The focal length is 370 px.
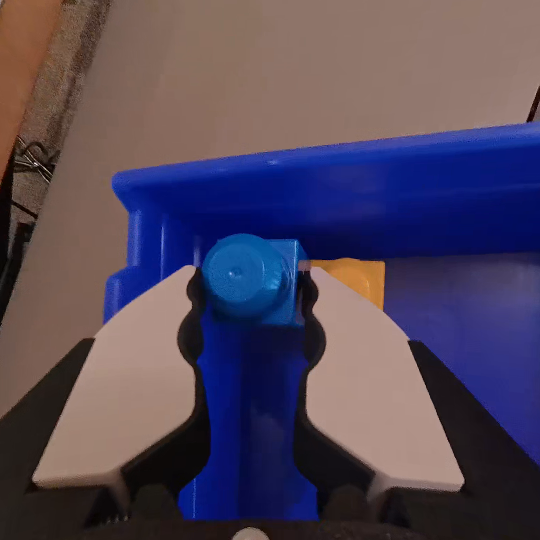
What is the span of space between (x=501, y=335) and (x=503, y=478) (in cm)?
14.0

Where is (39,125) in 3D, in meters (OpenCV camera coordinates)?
(-0.743, -0.455, 1.195)

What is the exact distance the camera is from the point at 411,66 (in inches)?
8.47

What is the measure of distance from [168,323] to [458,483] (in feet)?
0.233

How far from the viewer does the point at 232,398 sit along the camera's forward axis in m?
0.189

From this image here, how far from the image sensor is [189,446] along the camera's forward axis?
0.223 feet

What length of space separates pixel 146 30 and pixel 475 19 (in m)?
0.199

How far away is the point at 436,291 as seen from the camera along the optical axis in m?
0.191

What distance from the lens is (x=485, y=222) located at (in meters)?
0.149

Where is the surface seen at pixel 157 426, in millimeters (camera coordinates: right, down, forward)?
(-21, 30, 67)

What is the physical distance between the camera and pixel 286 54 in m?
0.233

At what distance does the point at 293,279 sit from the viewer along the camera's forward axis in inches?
5.03

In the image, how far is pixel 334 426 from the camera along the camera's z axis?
0.069 metres

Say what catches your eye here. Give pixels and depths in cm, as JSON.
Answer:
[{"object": "orange block", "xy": [364, 277], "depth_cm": 15.4}, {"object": "matt grey desk", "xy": [292, 50], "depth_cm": 23.2}, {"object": "blue one-stud block", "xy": [252, 285], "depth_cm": 11.2}, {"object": "blue plastic bin", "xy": [435, 187], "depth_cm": 12.2}]
